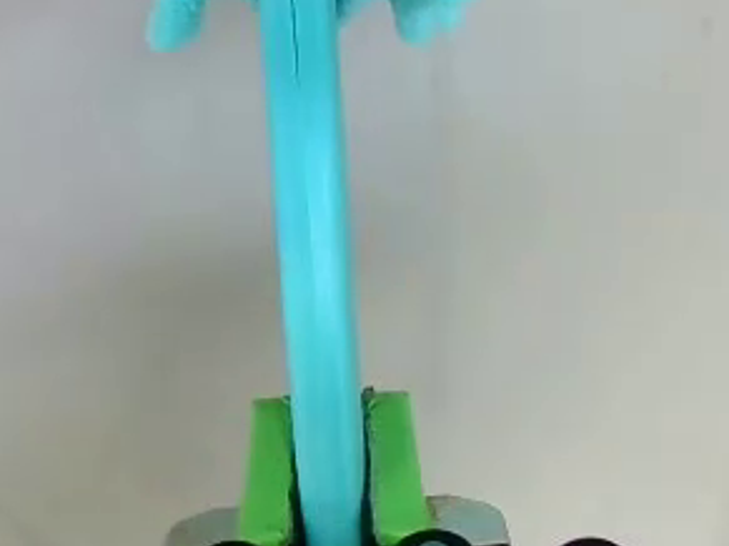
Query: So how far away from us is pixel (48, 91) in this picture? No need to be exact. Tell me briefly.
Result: Along the camera's viewing axis, pixel (48, 91) is 35 cm out.
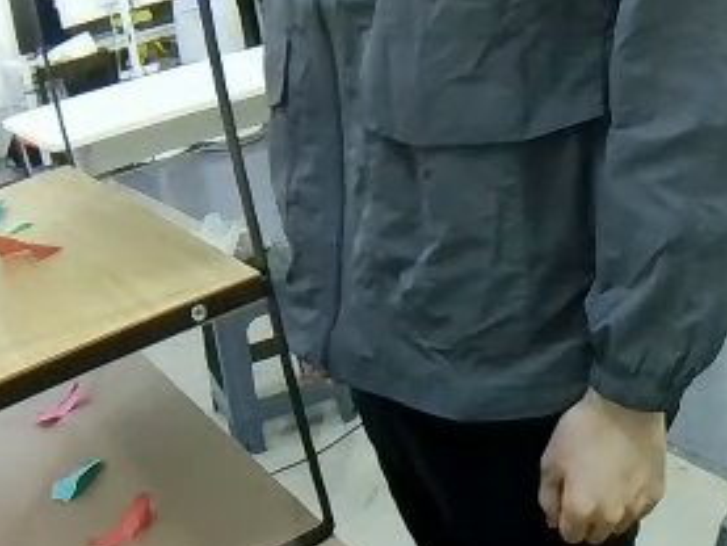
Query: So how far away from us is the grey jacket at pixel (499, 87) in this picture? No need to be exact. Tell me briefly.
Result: Along the camera's viewing axis, the grey jacket at pixel (499, 87) is 56 cm out.
